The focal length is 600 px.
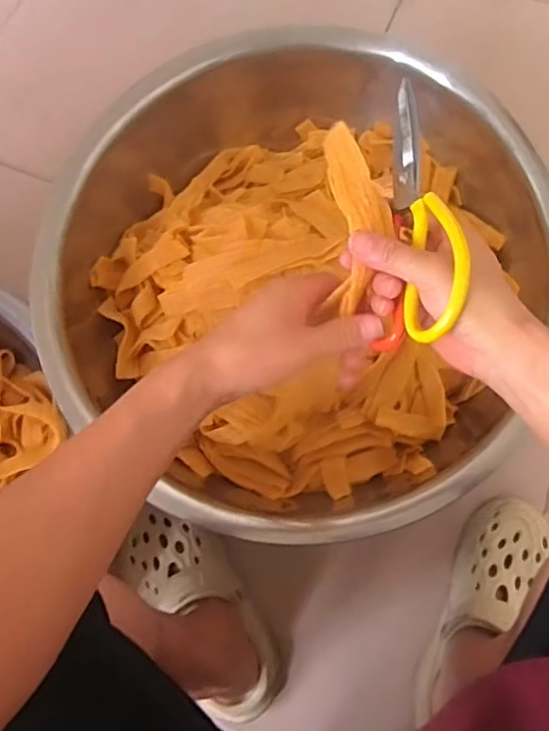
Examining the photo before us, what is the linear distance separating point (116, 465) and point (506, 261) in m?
0.59

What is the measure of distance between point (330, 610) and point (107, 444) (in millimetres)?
544

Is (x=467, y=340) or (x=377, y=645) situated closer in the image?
(x=467, y=340)

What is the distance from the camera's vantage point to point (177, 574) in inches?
28.76

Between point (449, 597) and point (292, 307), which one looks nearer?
point (292, 307)

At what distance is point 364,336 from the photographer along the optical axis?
16.48 inches

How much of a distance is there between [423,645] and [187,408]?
543 millimetres

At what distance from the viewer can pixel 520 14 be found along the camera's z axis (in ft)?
2.89

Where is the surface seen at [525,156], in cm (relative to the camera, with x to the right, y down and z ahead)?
(30.2, -25.0, 67.6)

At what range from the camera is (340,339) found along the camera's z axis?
0.41 meters

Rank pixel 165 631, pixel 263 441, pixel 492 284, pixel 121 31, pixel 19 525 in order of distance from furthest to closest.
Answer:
pixel 121 31 → pixel 263 441 → pixel 165 631 → pixel 492 284 → pixel 19 525

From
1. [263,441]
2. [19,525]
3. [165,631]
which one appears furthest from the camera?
[263,441]

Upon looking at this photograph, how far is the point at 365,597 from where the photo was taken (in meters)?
0.80

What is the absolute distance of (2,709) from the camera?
1.068 ft

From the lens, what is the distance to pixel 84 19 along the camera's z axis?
3.381 ft

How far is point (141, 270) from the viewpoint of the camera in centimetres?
76.9

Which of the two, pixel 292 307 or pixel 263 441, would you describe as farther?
pixel 263 441

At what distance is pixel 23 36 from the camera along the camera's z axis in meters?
1.03

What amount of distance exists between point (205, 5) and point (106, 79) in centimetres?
22.1

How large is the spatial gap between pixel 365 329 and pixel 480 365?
8.2 centimetres

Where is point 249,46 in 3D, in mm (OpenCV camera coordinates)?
(-30, -392, 707)

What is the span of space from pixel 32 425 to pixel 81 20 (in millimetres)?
712

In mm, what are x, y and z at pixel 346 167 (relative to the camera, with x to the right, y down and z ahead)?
(53, -146, 426)
